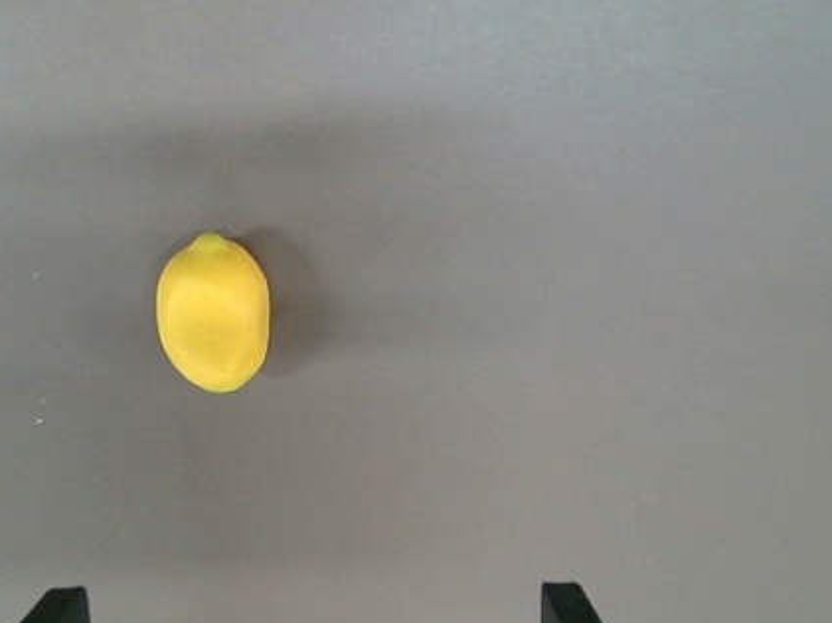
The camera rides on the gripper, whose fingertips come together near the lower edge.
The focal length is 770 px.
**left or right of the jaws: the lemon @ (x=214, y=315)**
Left

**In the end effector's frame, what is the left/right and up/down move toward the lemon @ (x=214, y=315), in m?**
Left by 0.069 m and up by 0.032 m

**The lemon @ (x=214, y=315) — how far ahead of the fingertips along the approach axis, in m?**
Roughly 0.257 m

